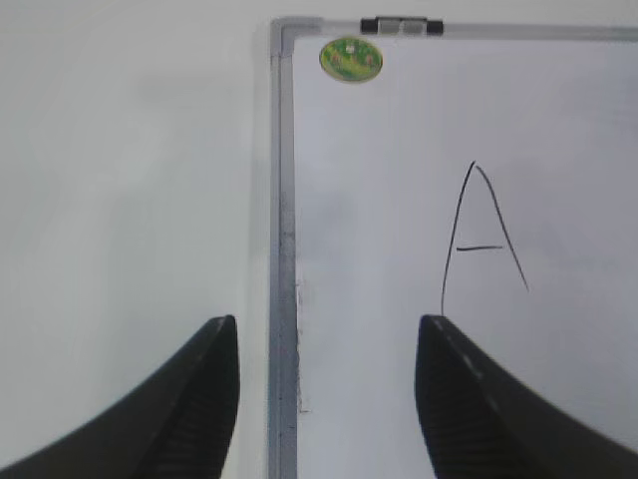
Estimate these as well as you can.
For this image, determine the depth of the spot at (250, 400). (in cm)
Approximately 29.5 centimeters
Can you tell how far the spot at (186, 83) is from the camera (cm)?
Approximately 41.7 centimeters
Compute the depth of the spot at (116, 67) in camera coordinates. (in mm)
Approximately 422 millimeters
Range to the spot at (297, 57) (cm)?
Approximately 43.2 centimeters
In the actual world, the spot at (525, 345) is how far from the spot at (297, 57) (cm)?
Approximately 29.4 centimeters
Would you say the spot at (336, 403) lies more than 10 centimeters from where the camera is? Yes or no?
Yes
